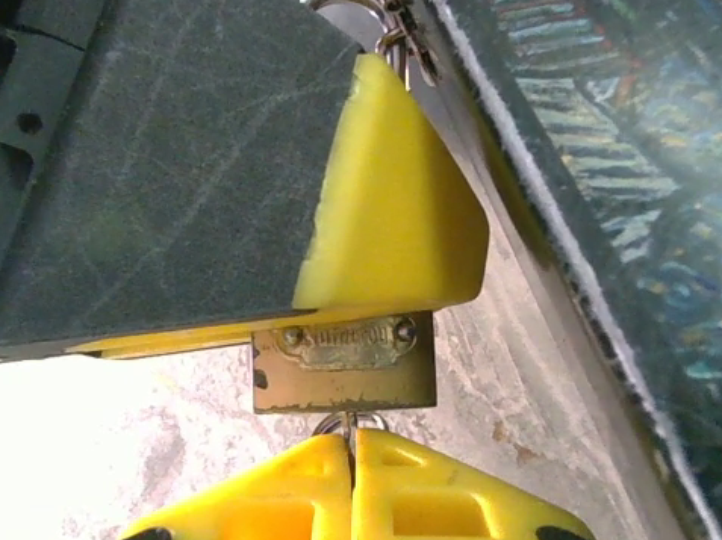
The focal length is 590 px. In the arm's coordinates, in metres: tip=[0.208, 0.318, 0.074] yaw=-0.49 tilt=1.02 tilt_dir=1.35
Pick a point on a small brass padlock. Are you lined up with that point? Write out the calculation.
Small brass padlock: pixel (345, 363)
Spot straight below the gripper: (452, 499)
Gap right in the image ≈ 0.002 m
Gap up in the image ≈ 0.013 m
Image right, in the arm's axes = (cos(yaw), sin(yaw)) = (cos(-0.49), sin(-0.49)) = (0.882, -0.471)
Image up, in the arm's axes = (-sin(yaw), cos(yaw)) = (0.471, 0.882)
Move = gap right × image right + gap up × image up = 0.002 × (0.882, -0.471) + 0.013 × (0.471, 0.882) = (0.008, 0.011) m
Target = tip + move = (0.208, 0.318) + (0.008, 0.011) = (0.216, 0.329) m
Length of the move = √(0.008² + 0.011²) = 0.014 m
Lined up (within 0.02 m)? 0.014 < 0.02, so yes
